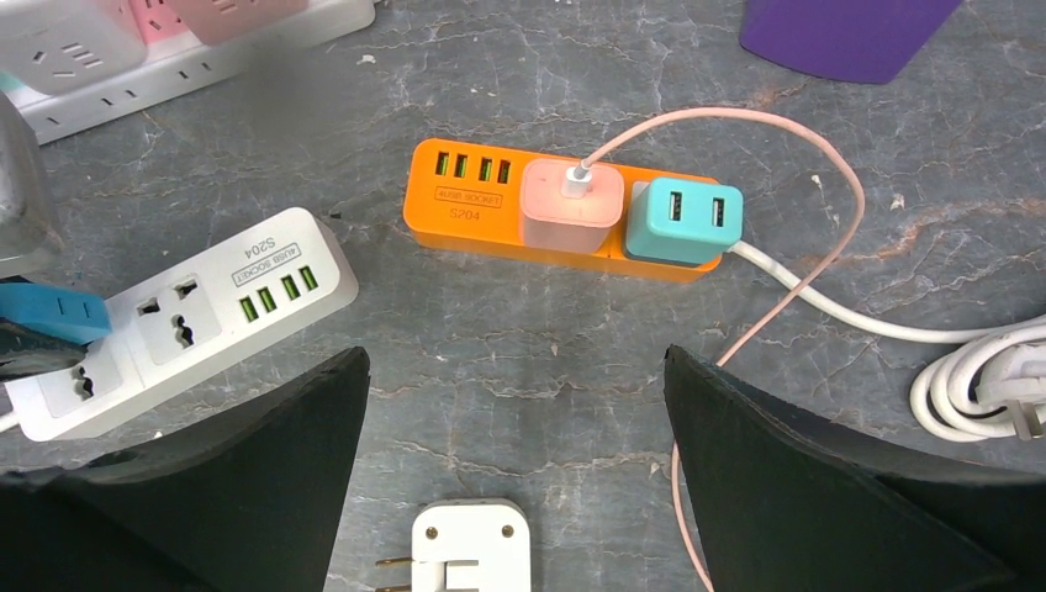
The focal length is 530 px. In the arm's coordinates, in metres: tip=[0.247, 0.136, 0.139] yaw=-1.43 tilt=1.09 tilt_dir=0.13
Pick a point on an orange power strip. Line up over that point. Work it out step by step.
Orange power strip: pixel (463, 184)
Spot straight below the gripper: (515, 381)
Offset right in the image: about -0.025 m
Offset up in the image: about 0.094 m
Image right, in the arm's axes = (cos(yaw), sin(yaw)) = (cos(-1.43), sin(-1.43)) = (0.140, -0.990)
Image up, in the arm's axes = (-sin(yaw), cos(yaw)) = (0.990, 0.140)
Move = offset right * image right + offset up * image up = -0.025 * (0.140, -0.990) + 0.094 * (0.990, 0.140) = (0.090, 0.038) m
Goal = tip + move = (0.247, 0.136) + (0.090, 0.038) = (0.337, 0.174) m
Length of the move = sqrt(0.090^2 + 0.038^2) = 0.098 m
Lined up before the move (within 0.02 m)? 0.098 >= 0.02, so no
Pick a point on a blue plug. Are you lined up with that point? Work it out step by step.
Blue plug: pixel (685, 212)
Spot straight below the gripper: (515, 381)
Offset right in the image: about 0.070 m
Offset up in the image: about 0.064 m
Image right, in the arm's axes = (cos(yaw), sin(yaw)) = (cos(-1.43), sin(-1.43)) = (0.140, -0.990)
Image up, in the arm's axes = (-sin(yaw), cos(yaw)) = (0.990, 0.140)
Move = offset right * image right + offset up * image up = 0.070 * (0.140, -0.990) + 0.064 * (0.990, 0.140) = (0.073, -0.060) m
Goal = tip + move = (0.247, 0.136) + (0.073, -0.060) = (0.320, 0.076) m
Length of the move = sqrt(0.073^2 + (-0.060)^2) = 0.094 m
Lined up (within 0.02 m)? 0.094 >= 0.02, so no
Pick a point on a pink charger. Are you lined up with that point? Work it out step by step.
Pink charger: pixel (568, 222)
Spot straight below the gripper: (515, 381)
Offset right in the image: about 0.022 m
Offset up in the image: about 0.061 m
Image right, in the arm's axes = (cos(yaw), sin(yaw)) = (cos(-1.43), sin(-1.43)) = (0.140, -0.990)
Image up, in the arm's axes = (-sin(yaw), cos(yaw)) = (0.990, 0.140)
Move = offset right * image right + offset up * image up = 0.022 * (0.140, -0.990) + 0.061 * (0.990, 0.140) = (0.063, -0.013) m
Goal = tip + move = (0.247, 0.136) + (0.063, -0.013) = (0.310, 0.123) m
Length of the move = sqrt(0.063^2 + (-0.013)^2) = 0.064 m
Lined up (within 0.02 m)? 0.064 >= 0.02, so no
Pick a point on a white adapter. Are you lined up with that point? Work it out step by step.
White adapter: pixel (270, 280)
Spot straight below the gripper: (515, 381)
Offset right in the image: about -0.117 m
Offset up in the image: about 0.046 m
Image right, in the arm's axes = (cos(yaw), sin(yaw)) = (cos(-1.43), sin(-1.43)) = (0.140, -0.990)
Image up, in the arm's axes = (-sin(yaw), cos(yaw)) = (0.990, 0.140)
Move = offset right * image right + offset up * image up = -0.117 * (0.140, -0.990) + 0.046 * (0.990, 0.140) = (0.029, 0.122) m
Goal = tip + move = (0.247, 0.136) + (0.029, 0.122) = (0.276, 0.258) m
Length of the move = sqrt(0.029^2 + 0.122^2) = 0.125 m
Lined up (within 0.02 m)? 0.125 >= 0.02, so no
